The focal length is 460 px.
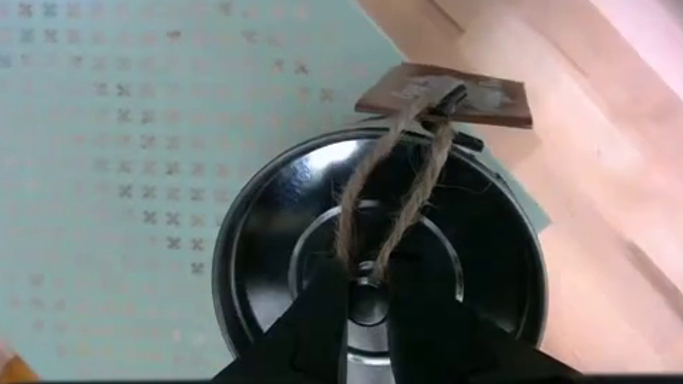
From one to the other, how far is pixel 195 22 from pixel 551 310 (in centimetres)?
33.9

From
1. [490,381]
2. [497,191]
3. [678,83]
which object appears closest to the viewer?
[490,381]

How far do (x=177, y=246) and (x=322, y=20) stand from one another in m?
0.204

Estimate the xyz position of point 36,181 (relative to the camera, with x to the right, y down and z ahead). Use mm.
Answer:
(-247, -9, 368)

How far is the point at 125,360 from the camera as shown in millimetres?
376

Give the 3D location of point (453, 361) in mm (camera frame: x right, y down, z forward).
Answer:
(16, 24, 66)

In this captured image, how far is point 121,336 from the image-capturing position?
0.374m

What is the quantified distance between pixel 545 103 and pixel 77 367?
426 mm

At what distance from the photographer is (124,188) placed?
363mm

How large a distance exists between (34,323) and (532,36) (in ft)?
1.483

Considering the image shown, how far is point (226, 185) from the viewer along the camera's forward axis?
35.6cm

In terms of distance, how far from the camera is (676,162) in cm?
32.7

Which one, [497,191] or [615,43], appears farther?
[615,43]

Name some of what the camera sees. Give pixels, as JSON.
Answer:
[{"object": "silvery candle stick holder", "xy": [377, 266]}, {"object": "brown tag", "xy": [444, 98]}]

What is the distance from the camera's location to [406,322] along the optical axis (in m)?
0.083

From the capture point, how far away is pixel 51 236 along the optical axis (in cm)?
37.2

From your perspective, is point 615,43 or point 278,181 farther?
point 615,43

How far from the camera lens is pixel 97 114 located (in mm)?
358
